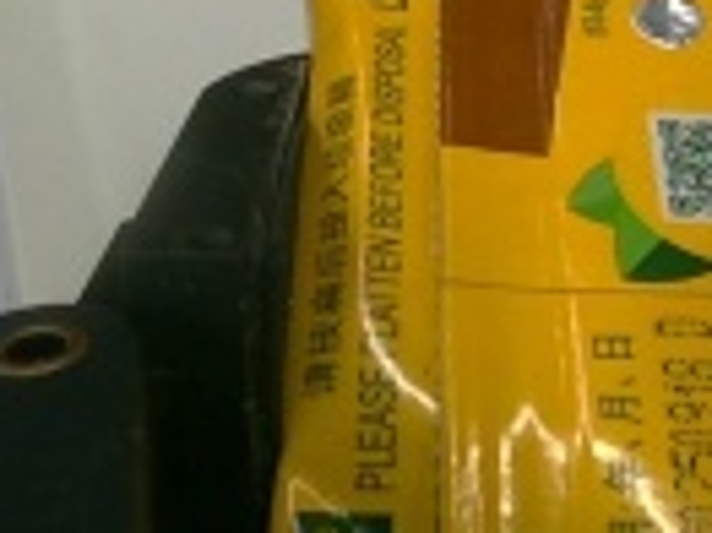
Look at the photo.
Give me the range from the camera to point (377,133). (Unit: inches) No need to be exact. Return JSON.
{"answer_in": 4}

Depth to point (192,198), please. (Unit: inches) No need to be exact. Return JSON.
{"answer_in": 3}

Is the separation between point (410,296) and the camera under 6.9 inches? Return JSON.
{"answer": true}

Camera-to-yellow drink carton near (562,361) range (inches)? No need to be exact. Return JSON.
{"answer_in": 3}

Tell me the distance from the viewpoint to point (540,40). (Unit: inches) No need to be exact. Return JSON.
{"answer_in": 4}

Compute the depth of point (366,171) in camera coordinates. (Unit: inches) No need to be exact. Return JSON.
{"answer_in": 4}

